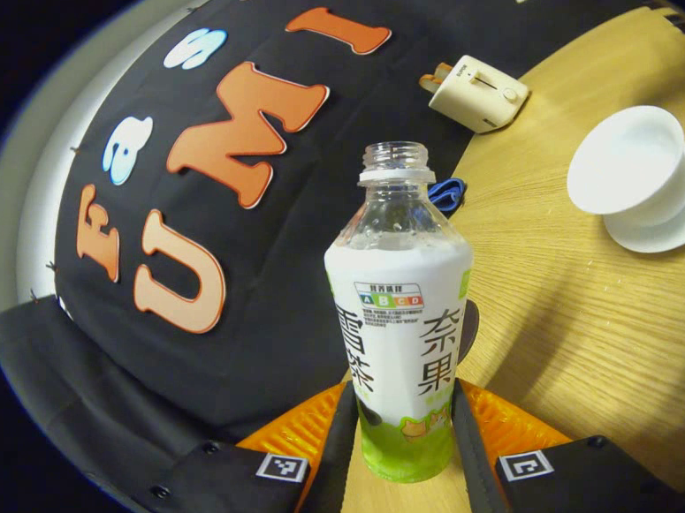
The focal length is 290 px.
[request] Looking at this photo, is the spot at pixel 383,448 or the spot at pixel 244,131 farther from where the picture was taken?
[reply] The spot at pixel 244,131.
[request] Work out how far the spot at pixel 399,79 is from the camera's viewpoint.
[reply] 53.8 cm.
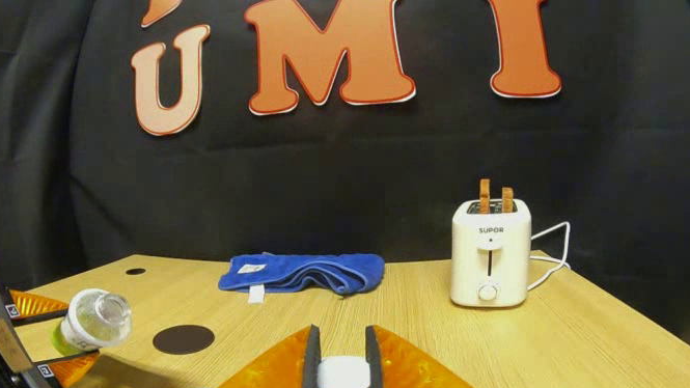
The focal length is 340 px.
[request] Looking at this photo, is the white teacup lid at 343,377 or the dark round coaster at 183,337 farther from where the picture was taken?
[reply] The dark round coaster.
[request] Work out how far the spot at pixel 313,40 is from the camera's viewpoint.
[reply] 68.2 cm.
